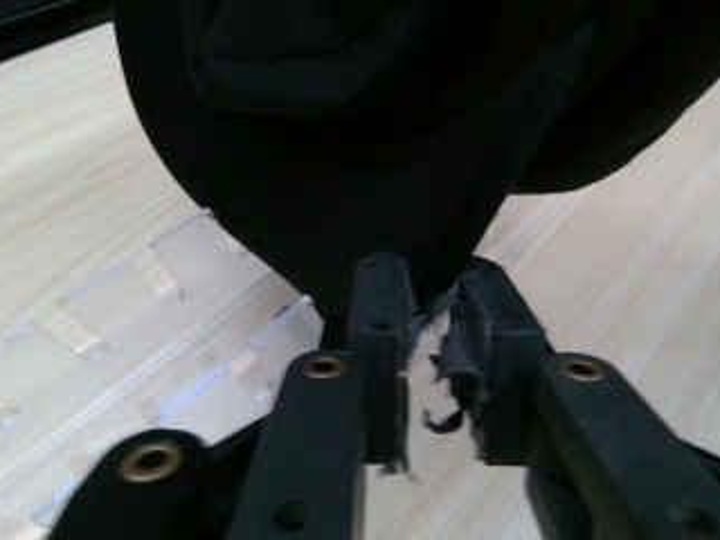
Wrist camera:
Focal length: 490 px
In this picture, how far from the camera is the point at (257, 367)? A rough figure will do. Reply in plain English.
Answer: Measured from the camera, the point at (257, 367) is 19 centimeters away.
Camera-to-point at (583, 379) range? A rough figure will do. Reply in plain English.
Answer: From the look of it, the point at (583, 379) is 7 centimeters from the camera.
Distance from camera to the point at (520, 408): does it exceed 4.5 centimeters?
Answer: yes
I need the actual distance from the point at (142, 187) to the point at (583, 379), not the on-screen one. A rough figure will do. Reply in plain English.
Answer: The Euclidean distance from the point at (142, 187) to the point at (583, 379) measures 31 centimeters.
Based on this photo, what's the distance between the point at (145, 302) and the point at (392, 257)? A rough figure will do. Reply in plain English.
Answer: A straight line from the point at (145, 302) to the point at (392, 257) would be 14 centimeters long.
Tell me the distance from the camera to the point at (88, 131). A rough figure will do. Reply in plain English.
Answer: The camera depth at the point at (88, 131) is 35 centimeters.
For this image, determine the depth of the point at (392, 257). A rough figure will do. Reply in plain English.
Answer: Along the camera's viewing axis, the point at (392, 257) is 12 centimeters out.
